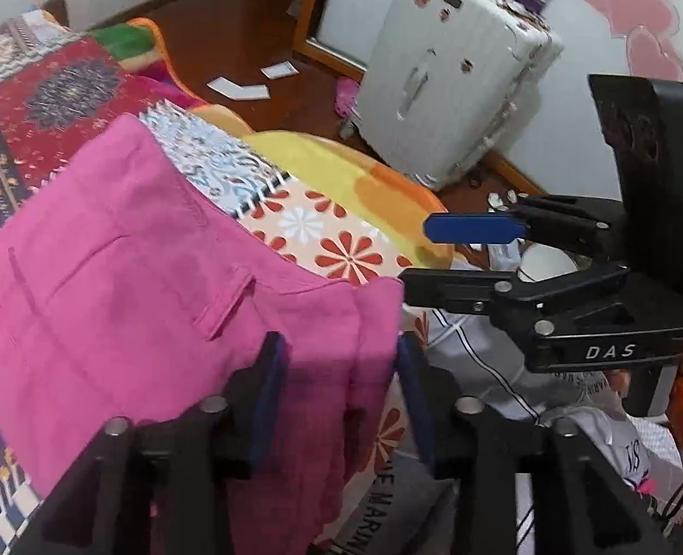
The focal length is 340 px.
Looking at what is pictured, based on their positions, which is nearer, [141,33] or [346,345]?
[346,345]

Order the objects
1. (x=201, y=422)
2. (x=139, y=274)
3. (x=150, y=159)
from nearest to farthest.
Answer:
(x=201, y=422) → (x=139, y=274) → (x=150, y=159)

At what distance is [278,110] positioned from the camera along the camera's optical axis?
1026 millimetres

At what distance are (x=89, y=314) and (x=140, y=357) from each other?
2.7 centimetres

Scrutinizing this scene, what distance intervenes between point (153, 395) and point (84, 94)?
1.107 feet

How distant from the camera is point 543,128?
2.943ft

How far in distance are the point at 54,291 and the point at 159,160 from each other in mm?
80

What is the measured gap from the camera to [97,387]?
0.092 meters

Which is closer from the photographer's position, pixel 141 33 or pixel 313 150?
pixel 313 150

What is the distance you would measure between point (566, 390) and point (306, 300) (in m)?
0.283

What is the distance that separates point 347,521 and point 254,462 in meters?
0.122

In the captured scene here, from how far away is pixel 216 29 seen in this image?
3.878 feet

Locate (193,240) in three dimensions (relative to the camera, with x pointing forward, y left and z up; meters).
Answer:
(0.139, 0.066, 0.016)

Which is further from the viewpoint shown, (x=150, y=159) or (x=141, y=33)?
(x=141, y=33)

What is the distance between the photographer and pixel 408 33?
2.064 feet

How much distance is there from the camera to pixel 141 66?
30.3cm

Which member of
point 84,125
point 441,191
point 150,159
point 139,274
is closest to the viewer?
point 139,274

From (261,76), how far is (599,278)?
1307 millimetres

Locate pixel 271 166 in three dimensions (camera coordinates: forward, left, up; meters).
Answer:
(0.237, 0.052, 0.083)

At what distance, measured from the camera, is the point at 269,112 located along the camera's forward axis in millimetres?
1015

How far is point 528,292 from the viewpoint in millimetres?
115

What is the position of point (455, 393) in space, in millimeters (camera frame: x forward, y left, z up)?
(86, -31, -33)

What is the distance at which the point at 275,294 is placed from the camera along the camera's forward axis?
148 millimetres
